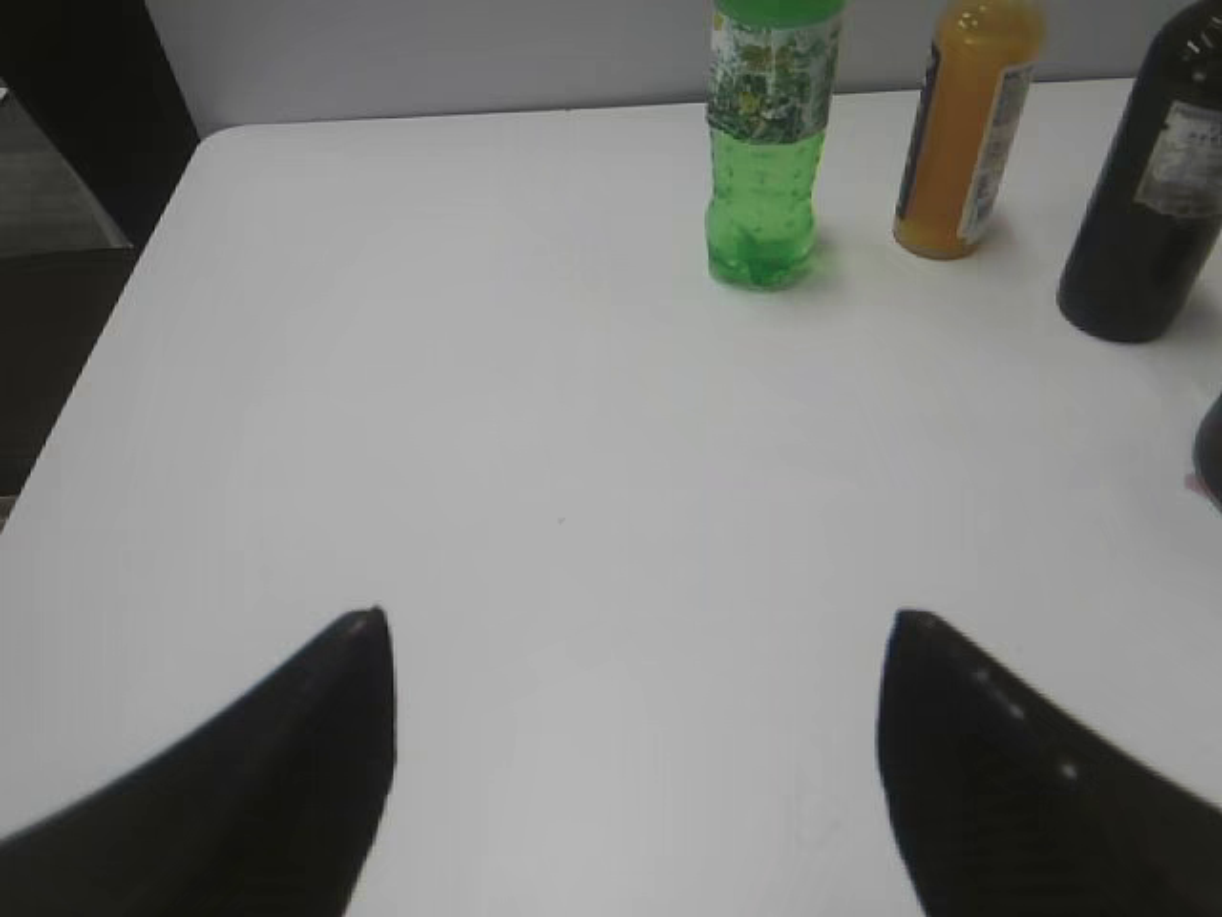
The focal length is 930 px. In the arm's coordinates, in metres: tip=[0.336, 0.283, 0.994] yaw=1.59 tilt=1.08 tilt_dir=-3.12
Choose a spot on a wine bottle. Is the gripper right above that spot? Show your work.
Wine bottle: at (1146, 191)
Going straight down, the gripper lands: below the image
Gap right in the image ≈ 0.233 m
Gap up in the image ≈ 0.308 m
Image right, in the arm's axes = (cos(yaw), sin(yaw)) = (cos(1.59), sin(1.59)) = (-0.019, 1.000)
Image up, in the arm's axes = (-sin(yaw), cos(yaw)) = (-1.000, -0.019)
Move = gap right × image right + gap up × image up = 0.233 × (-0.019, 1.000) + 0.308 × (-1.000, -0.019) = (-0.312, 0.227) m
Goal = tip + move = (0.336, 0.283) + (-0.312, 0.227) = (0.024, 0.510) m
Length of the move = √((-0.312)² + 0.227²) = 0.386 m
Lined up (within 0.02 m)? 0.386 ≥ 0.02, so no
